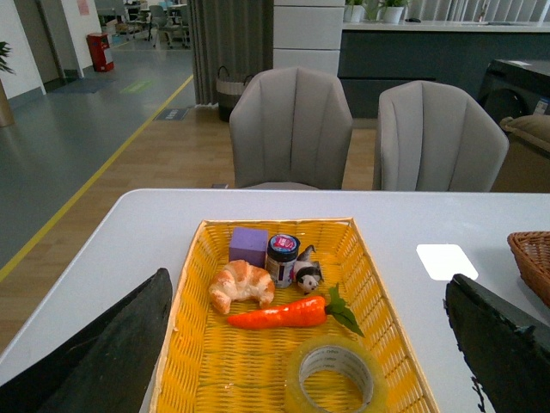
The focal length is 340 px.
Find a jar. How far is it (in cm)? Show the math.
Position in the image: (284, 245)
Opposite edges: (276, 286), (285, 234)
Apparent span = √((285 - 276)² + (286 - 234)²) = 53 px
Physical span ≈ 8.3 cm
Distance = focal length × physical span / apparent span = 340 × 8.3 / 53 = 53.2 cm
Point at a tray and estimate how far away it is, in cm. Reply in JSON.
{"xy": [216, 366], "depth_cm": 42.5}
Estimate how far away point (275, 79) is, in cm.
121.1
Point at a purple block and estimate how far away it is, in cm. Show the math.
Position in the image: (249, 243)
Opposite edges: (229, 244), (265, 249)
Apparent span = √((265 - 229)² + (249 - 244)²) = 36 px
Physical span ≈ 5.7 cm
Distance = focal length × physical span / apparent span = 340 × 5.7 / 36 = 53.8 cm
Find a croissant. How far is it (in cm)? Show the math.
Position in the image: (241, 281)
Opposite edges: (208, 290), (271, 280)
Apparent span = √((271 - 208)² + (290 - 280)²) = 64 px
Physical span ≈ 9.2 cm
Distance = focal length × physical span / apparent span = 340 × 9.2 / 64 = 48.9 cm
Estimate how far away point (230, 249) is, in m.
0.537
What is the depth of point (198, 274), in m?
0.518
